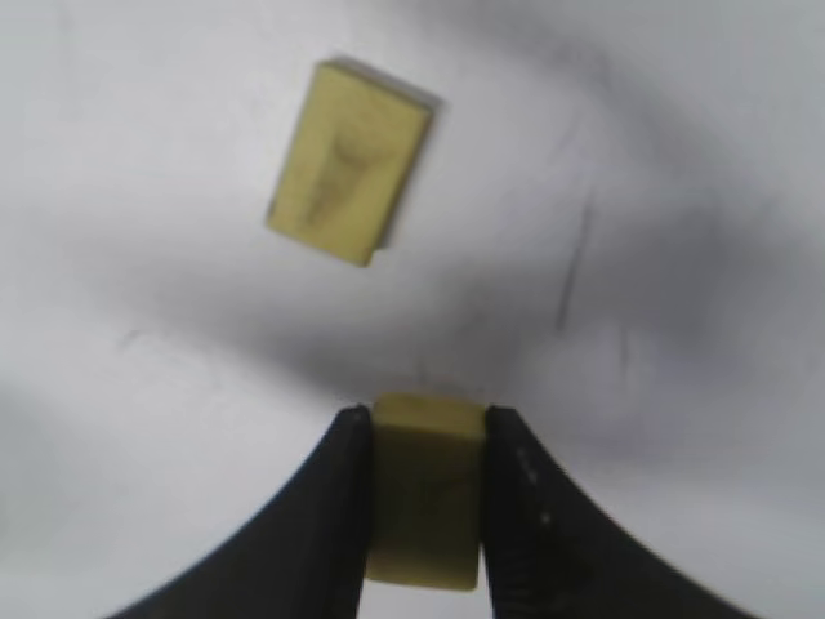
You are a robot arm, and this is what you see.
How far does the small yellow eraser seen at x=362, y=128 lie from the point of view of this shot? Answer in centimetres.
It's about 10.2 cm away.

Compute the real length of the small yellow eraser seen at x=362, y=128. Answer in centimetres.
3.0 cm or so.

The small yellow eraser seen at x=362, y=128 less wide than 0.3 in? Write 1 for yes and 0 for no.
0

